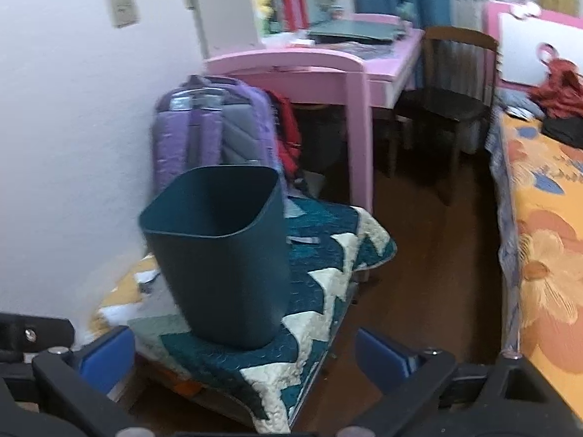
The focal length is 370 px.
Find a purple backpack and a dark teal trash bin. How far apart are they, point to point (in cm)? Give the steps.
Purple backpack: pixel (214, 120), depth ≈ 82.3 cm
Dark teal trash bin: pixel (209, 278), depth ≈ 59.1 cm
Offset in the image plane ≈ 33.8 cm
Depth offset = 82.3 − 59.1 = 23.2 cm
Total distance = √(offset in the image plane² + depth offset²) = √(33.8² + 23.2²) = 41.0 cm
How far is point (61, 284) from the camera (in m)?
0.79
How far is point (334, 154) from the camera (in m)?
1.46
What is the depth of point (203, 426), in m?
0.97
